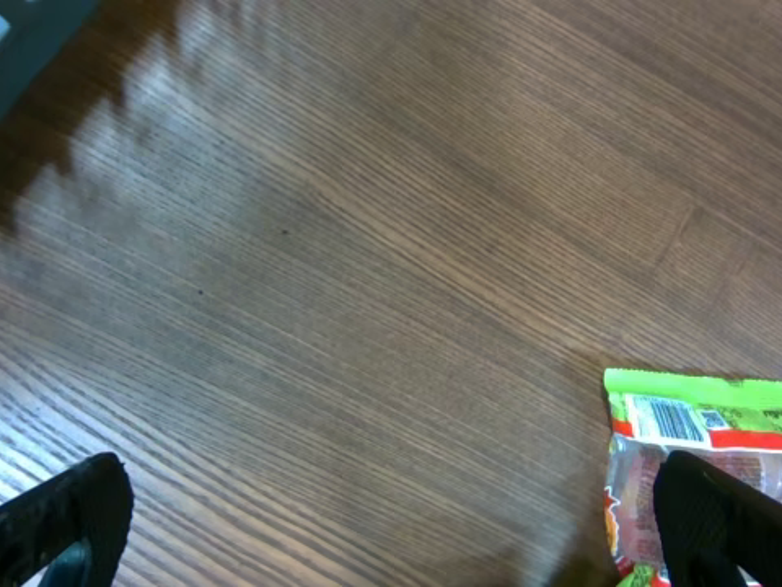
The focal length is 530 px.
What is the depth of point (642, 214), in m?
0.26
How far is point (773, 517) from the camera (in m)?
0.07
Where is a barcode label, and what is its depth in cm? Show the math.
Position in the image: (667, 424)
Edges: (666, 442), (670, 399)
Apparent size = √((670 − 666)² + (442 − 399)²) = 43 px
Actual size ≈ 2.0 cm
Distance from the camera = focal length × actual size / apparent size = 530 × 2.0 / 43 = 24.7 cm
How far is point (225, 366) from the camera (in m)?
0.24
